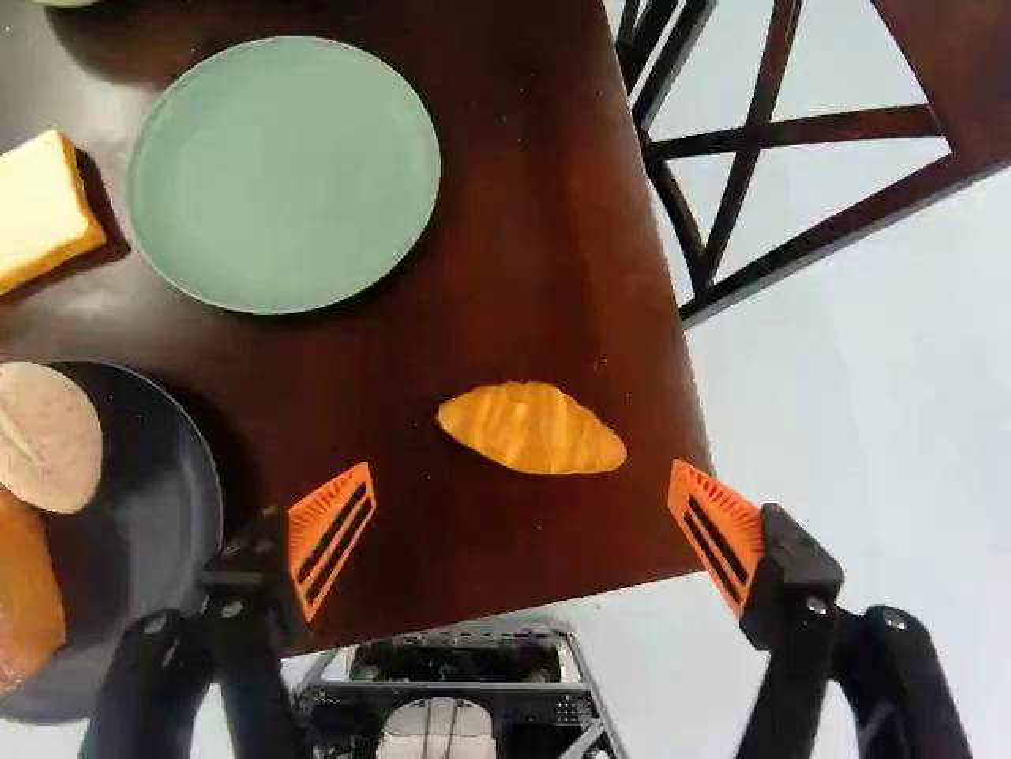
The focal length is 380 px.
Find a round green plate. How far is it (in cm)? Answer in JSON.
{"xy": [286, 174], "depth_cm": 31.3}
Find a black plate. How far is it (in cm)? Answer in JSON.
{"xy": [136, 505], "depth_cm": 27.3}
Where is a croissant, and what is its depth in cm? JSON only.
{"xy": [533, 430], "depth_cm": 26.1}
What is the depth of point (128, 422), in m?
0.281
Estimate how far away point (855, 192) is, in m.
1.233
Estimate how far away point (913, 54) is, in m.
0.306
